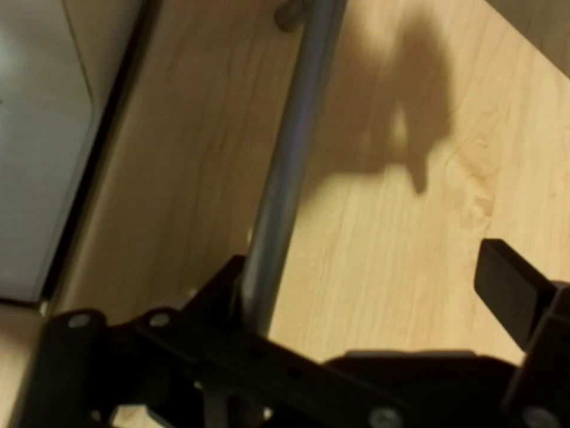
I need to know: is the spot at (67,183) over 200 millimetres from the camera? True or false? False
Find the real distance, not the image one, between the spot at (6,324) and the spot at (369,259). approx 140 millimetres
Could you check if the spot at (515,212) is closer to the camera than 130 millimetres? True or false? False
Tell me the distance between the camera and the spot at (268,112). Somewhere near 175 millimetres.
Give the depth of the spot at (6,324) relative to the camera. That's 128 millimetres.
Does the spot at (369,259) or the spot at (552,44) sit farther from the camera? The more distant is the spot at (552,44).
How far into the scene is the spot at (349,55), counting from the camera? Somewhere near 194 millimetres.
Please give distance of the spot at (552,44) from the spot at (349,55). I get 274 millimetres.
